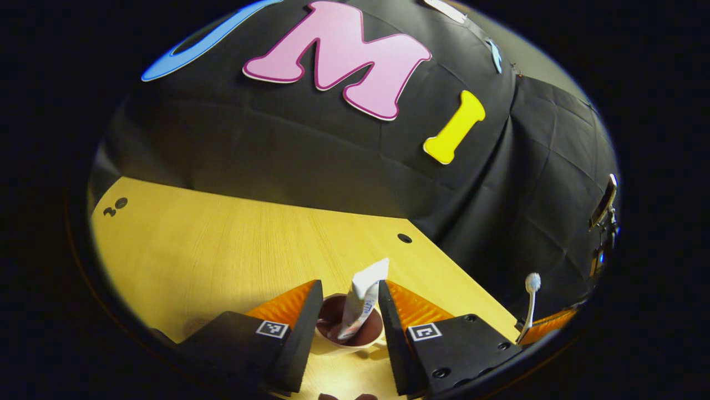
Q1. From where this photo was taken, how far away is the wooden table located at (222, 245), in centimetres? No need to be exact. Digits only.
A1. 25

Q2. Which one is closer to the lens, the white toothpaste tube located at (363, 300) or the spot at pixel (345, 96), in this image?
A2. white toothpaste tube located at (363, 300)

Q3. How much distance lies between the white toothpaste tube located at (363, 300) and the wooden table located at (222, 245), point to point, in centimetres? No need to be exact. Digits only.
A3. 28

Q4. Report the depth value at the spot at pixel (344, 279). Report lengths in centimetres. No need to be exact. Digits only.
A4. 31

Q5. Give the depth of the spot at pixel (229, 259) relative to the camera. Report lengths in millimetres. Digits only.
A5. 229

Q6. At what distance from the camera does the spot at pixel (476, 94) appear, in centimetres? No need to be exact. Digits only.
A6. 38

